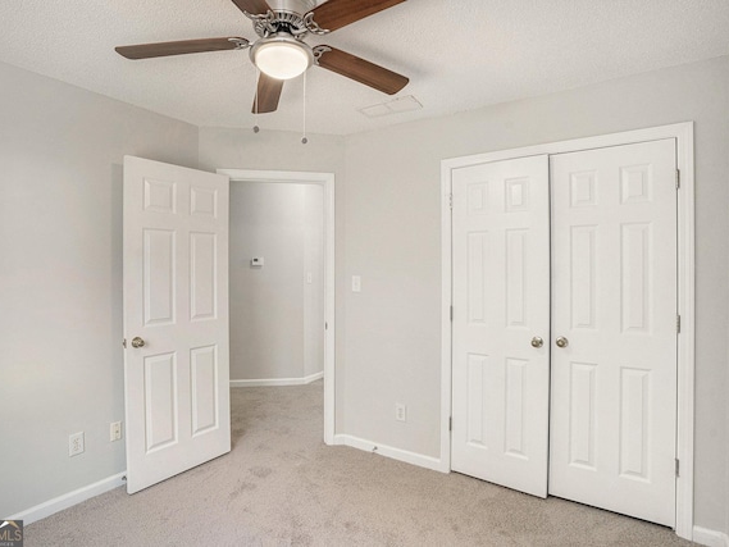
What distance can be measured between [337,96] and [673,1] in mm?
1563

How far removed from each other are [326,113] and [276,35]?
1293 mm

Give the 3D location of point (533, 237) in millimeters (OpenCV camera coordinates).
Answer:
(981, -208, 2468)

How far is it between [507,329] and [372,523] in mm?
1326

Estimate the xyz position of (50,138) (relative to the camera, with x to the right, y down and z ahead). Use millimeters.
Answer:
(-1689, -724, 2207)

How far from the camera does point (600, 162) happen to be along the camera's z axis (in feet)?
7.58

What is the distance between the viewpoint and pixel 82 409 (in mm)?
2361

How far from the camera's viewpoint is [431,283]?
2.84 m

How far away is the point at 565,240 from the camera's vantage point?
2.41m

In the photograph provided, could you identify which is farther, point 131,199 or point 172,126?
point 172,126

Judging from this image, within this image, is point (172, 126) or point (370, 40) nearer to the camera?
point (370, 40)

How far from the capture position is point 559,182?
7.95 feet

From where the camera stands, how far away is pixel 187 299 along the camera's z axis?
8.87ft

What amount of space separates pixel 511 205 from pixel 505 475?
1.64 m

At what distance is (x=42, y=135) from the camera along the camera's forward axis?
2.18m

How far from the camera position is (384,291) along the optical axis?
9.91 ft

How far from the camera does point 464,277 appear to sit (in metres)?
2.71

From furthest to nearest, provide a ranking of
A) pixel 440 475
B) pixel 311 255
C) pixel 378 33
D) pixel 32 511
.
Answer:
pixel 311 255 → pixel 440 475 → pixel 32 511 → pixel 378 33

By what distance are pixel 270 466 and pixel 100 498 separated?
0.98 m

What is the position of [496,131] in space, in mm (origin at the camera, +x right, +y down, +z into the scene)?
(813, -878, 2615)

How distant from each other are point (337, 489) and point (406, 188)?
1986mm

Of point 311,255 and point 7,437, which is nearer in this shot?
point 7,437

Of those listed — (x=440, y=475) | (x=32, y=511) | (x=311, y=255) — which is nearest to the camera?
(x=32, y=511)
